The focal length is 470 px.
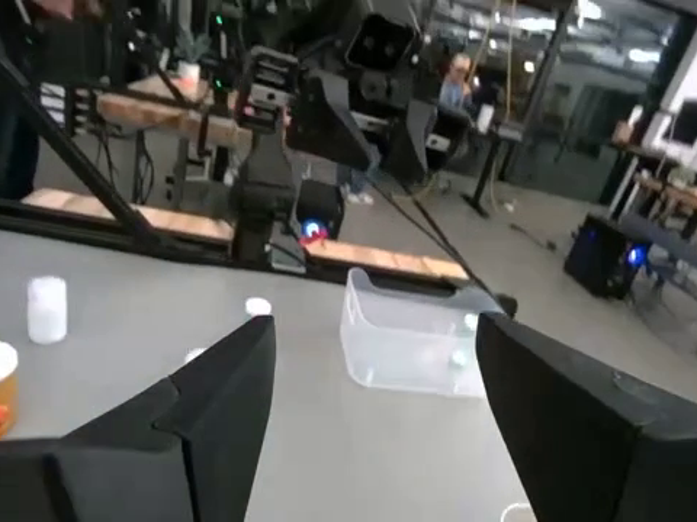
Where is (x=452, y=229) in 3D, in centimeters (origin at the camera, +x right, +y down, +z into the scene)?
(86.1, -26.0, 392.3)

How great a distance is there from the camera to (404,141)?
1.114ft

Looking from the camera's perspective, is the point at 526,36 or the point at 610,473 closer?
the point at 610,473

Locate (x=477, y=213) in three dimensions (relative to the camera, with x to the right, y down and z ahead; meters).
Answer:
(1.229, -0.453, 4.521)

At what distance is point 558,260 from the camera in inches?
152.02

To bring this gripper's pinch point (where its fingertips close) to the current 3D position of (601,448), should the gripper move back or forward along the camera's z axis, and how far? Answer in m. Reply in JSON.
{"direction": "back", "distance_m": 0.044}

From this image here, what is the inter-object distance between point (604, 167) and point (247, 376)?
5573mm

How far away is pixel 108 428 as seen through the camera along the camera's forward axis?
0.190ft

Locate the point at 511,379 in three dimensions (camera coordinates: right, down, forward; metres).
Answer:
(0.031, 0.022, 0.090)

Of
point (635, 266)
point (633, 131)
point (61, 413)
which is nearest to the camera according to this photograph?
point (61, 413)

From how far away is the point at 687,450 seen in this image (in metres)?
0.052

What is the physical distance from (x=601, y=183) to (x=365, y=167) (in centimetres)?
537.7

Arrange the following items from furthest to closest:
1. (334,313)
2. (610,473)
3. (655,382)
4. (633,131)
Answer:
(633,131)
(655,382)
(334,313)
(610,473)

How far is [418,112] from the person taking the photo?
35.1 centimetres

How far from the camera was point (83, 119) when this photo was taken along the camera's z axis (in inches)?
63.49

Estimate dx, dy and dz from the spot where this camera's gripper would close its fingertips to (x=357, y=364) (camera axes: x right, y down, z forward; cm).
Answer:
(0.1, 9.5, 40.4)

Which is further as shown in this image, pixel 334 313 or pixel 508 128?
pixel 508 128

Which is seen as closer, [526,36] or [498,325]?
[498,325]

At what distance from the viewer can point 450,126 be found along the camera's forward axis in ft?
1.273

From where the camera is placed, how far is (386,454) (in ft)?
1.437

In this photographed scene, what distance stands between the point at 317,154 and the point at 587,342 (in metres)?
2.740

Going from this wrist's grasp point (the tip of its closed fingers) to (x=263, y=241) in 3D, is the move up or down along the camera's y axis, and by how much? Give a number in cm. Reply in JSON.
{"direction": "up", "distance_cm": 4.6}

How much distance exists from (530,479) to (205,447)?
0.058 meters

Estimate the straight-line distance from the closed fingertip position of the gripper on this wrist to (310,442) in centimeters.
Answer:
35.4

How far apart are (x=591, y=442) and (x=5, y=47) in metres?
0.713

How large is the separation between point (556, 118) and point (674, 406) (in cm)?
526.4

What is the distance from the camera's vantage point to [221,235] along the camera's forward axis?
729 millimetres
